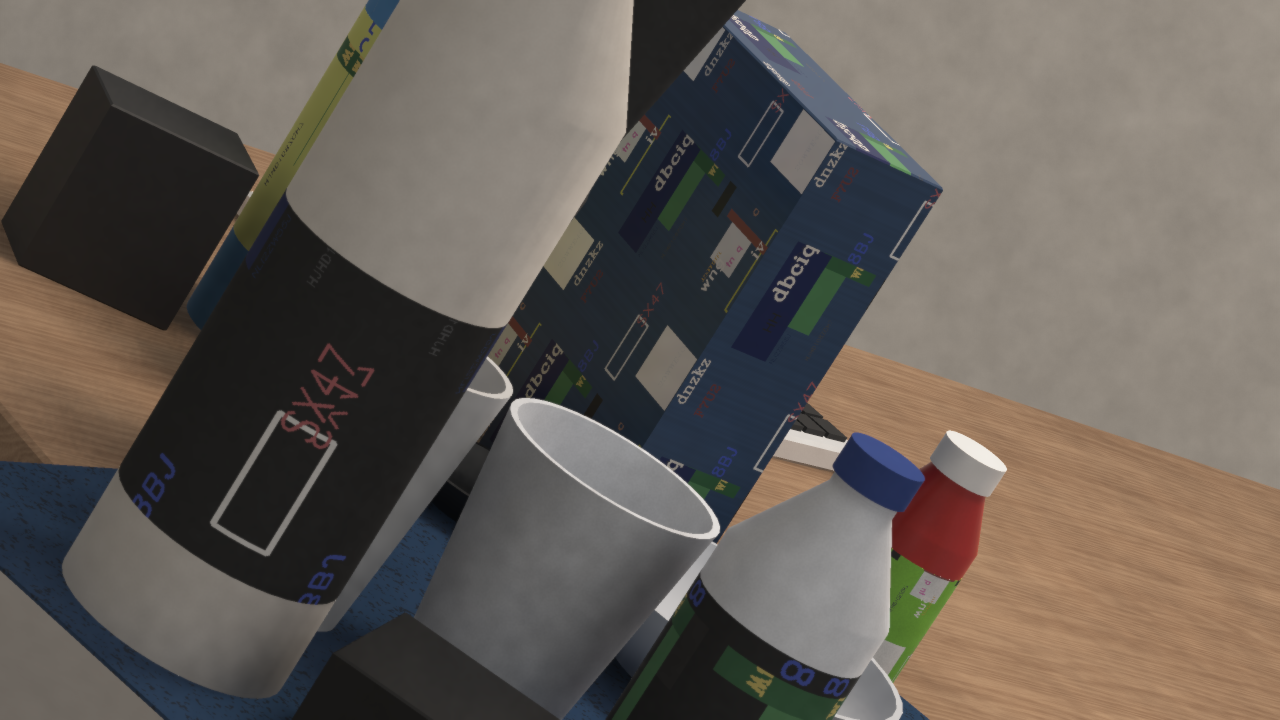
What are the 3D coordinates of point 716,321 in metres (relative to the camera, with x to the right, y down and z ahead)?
(0.031, -0.016, 1.891)

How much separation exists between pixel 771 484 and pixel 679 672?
2.031 feet

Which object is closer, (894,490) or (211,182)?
(894,490)

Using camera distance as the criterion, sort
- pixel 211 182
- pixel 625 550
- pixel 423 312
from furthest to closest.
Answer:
1. pixel 211 182
2. pixel 625 550
3. pixel 423 312

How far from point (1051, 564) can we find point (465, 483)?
21.67 inches

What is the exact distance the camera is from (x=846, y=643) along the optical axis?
62.99 inches

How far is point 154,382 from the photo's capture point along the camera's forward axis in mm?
1837

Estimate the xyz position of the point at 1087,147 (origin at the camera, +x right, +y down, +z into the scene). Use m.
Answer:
(0.422, -0.200, 4.352)

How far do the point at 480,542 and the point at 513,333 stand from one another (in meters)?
0.348

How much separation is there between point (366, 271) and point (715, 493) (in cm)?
42.9

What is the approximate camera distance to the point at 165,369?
1859mm

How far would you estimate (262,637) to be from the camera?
1.571 meters

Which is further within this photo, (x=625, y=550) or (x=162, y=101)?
(x=162, y=101)

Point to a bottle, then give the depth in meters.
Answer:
(784,603), 1.592 meters

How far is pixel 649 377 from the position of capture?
6.281ft

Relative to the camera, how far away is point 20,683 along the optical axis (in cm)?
358.7

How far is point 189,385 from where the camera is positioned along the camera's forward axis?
61.53 inches

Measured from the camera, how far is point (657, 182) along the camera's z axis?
195.5cm
